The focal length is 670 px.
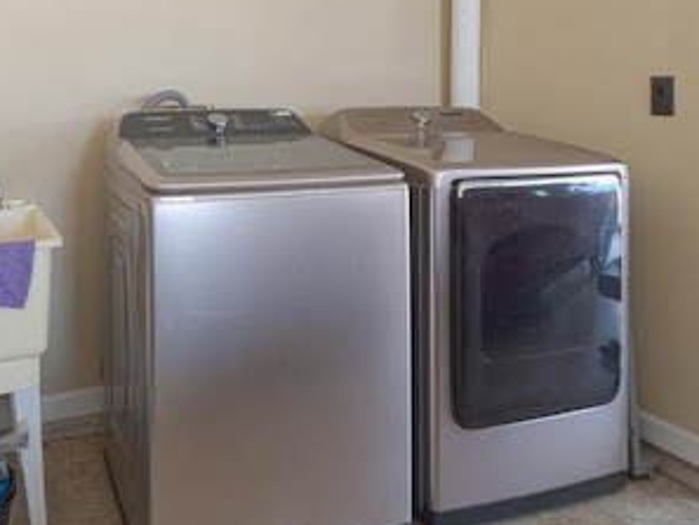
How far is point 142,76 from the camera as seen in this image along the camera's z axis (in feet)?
7.27

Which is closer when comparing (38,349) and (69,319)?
(38,349)

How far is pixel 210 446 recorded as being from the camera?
1609 millimetres

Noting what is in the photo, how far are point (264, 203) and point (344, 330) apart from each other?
0.38 metres

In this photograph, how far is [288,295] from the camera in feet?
5.40

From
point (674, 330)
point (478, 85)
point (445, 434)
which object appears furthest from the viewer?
point (478, 85)

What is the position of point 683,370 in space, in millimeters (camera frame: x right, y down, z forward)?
(973, 299, 2355)

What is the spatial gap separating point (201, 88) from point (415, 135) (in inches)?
30.5

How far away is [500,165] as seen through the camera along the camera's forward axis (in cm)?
191

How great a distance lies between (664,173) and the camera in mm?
2289

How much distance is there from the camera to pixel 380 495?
1859 mm

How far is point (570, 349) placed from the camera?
2.09 metres

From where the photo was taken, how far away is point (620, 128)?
2.38 m

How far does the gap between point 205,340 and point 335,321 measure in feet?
1.09

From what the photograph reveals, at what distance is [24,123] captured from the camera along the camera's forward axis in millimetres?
2047

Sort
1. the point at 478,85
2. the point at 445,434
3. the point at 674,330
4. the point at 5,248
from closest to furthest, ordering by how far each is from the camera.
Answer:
the point at 5,248, the point at 445,434, the point at 674,330, the point at 478,85

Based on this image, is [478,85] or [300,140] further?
[478,85]

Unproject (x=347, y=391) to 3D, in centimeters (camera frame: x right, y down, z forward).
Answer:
(-2, 31, 176)

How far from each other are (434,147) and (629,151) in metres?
0.69

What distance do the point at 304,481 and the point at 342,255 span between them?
554 millimetres

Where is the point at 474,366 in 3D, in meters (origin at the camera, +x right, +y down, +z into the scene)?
(0.30, 0.26, 1.93)

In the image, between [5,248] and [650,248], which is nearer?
[5,248]

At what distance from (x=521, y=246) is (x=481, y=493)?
674 mm
